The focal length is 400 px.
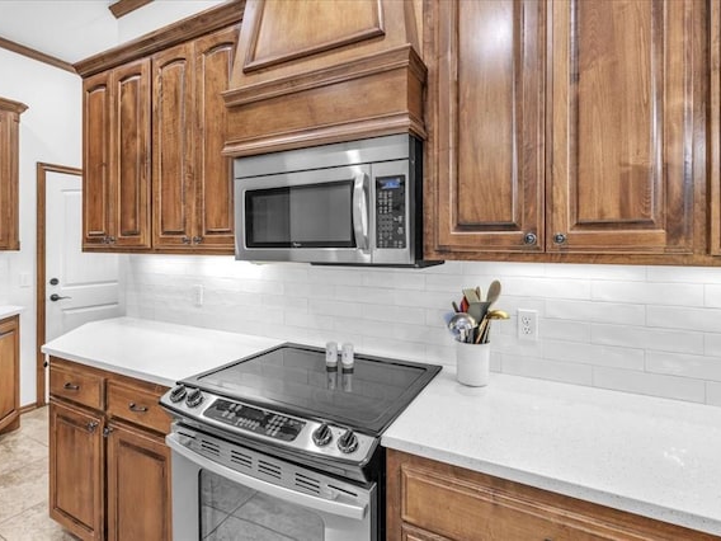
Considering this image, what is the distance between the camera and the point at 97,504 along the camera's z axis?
1.87 m

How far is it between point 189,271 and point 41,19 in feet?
7.79

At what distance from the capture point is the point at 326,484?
116 cm

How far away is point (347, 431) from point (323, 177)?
0.91 metres

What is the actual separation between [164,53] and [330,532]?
89.6 inches

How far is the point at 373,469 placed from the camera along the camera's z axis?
1146 millimetres

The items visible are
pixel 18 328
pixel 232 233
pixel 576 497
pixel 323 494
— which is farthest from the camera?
pixel 18 328

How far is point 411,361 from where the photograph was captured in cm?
178

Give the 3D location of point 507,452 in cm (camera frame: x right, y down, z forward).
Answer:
(38, 47, 104)

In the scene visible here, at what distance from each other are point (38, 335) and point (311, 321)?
306 centimetres

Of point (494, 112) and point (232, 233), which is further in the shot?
point (232, 233)

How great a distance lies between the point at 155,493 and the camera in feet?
5.47

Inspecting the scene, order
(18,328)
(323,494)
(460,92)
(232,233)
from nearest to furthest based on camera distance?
(323,494)
(460,92)
(232,233)
(18,328)

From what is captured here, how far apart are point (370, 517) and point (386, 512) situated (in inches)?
2.8

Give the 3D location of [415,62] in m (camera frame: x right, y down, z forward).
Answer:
(0.19, -0.71, 1.38)

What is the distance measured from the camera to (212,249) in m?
1.94

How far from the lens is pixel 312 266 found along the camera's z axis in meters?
2.06

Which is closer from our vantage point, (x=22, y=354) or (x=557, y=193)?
(x=557, y=193)

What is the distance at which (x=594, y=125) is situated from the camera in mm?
1170

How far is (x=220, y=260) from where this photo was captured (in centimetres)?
234

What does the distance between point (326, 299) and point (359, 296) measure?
190 mm

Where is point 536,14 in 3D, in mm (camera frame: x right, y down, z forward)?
(545, -792, 1239)

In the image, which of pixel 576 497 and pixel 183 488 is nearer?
pixel 576 497
